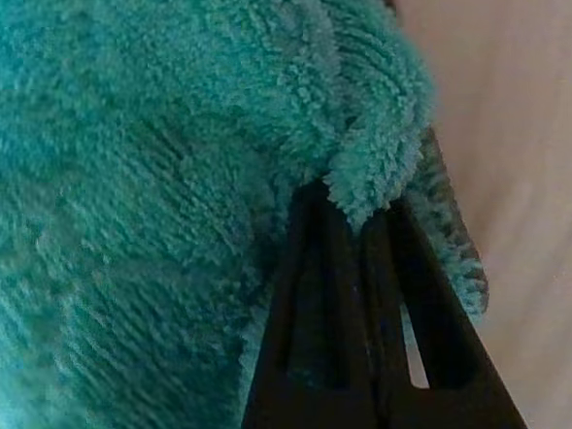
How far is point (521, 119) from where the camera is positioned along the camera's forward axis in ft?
0.453

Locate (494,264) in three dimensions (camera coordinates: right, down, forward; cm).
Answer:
(4.7, 1.1, 14.0)

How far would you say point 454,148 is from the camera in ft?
0.454

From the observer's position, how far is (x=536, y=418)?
14.2cm

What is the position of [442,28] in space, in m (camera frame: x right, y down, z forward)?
(0.037, -0.043, 0.145)

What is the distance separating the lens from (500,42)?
0.143 m

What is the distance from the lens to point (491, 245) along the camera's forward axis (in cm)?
13.9

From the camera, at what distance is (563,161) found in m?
0.136

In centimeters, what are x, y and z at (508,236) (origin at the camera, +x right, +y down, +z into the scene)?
(5.0, 0.5, 13.9)

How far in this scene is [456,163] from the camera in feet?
0.454

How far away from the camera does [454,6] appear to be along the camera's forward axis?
14.7 cm

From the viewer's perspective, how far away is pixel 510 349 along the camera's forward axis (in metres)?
0.141
